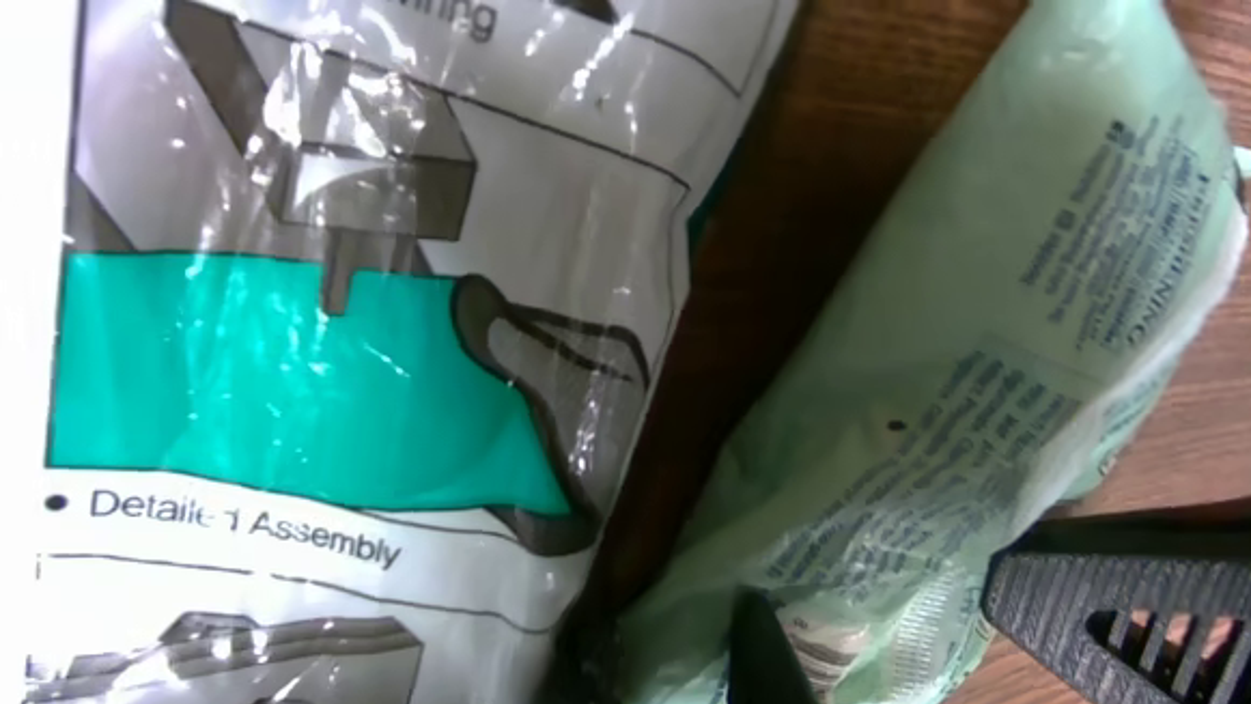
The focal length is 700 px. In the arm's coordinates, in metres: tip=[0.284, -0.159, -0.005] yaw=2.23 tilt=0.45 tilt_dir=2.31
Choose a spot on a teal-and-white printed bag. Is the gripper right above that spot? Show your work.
Teal-and-white printed bag: at (324, 369)
Going straight down, the gripper lands at: (649, 584)
Offset right in the picture ≈ -0.036 m
Offset up in the picture ≈ 0.045 m
Picture right, in the arm's axes = (cos(yaw), sin(yaw)) = (cos(2.23), sin(2.23)) = (-0.612, 0.790)
Picture up, in the arm's axes = (-sin(yaw), cos(yaw)) = (-0.790, -0.612)
Move = offset right × picture right + offset up × picture up = -0.036 × (-0.612, 0.790) + 0.045 × (-0.790, -0.612) = (-0.014, -0.056) m
Target = tip + move = (0.284, -0.159) + (-0.014, -0.056) = (0.270, -0.215) m
Length of the move = √((-0.014)² + (-0.056)²) = 0.058 m
Lined up (within 0.02 m)? 0.058 ≥ 0.02, so no
